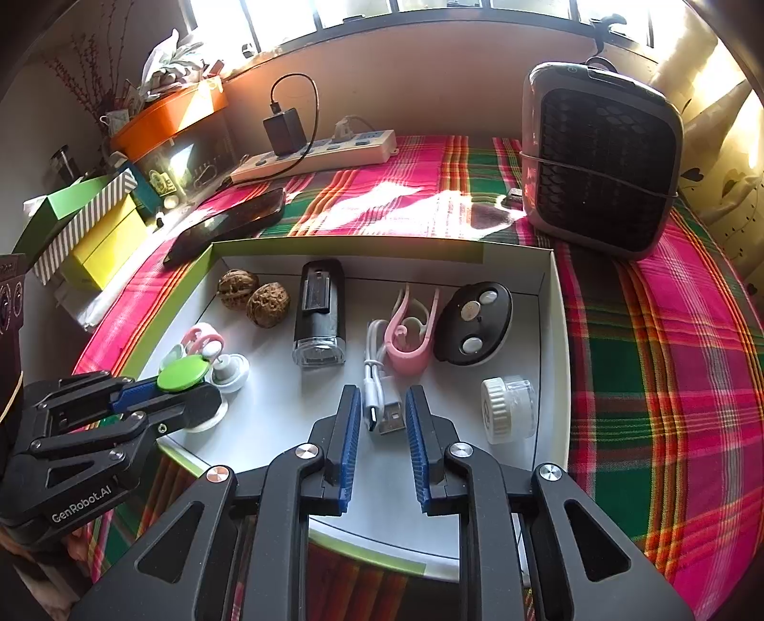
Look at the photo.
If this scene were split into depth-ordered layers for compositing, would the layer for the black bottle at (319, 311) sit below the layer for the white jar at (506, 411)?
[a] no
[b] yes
[b]
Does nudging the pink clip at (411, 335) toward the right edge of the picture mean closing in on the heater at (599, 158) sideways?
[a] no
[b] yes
[b]
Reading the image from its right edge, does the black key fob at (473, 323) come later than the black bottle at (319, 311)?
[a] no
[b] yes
[a]
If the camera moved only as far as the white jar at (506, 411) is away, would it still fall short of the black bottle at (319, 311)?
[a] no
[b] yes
[b]
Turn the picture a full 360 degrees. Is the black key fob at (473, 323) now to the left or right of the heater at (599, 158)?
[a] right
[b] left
[b]
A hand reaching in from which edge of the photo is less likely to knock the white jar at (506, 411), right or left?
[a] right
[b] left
[b]
